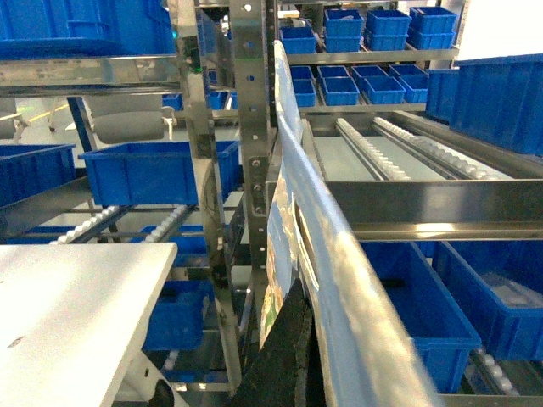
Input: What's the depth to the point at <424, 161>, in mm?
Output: 841 millimeters.
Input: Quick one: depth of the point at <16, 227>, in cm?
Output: 97.9 centimeters.
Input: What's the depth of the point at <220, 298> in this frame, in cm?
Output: 76.8 centimeters.
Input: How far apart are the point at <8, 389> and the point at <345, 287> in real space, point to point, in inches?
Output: 20.9 inches.
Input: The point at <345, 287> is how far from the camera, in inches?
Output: 2.6 inches.
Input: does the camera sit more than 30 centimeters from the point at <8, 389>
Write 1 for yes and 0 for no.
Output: 1
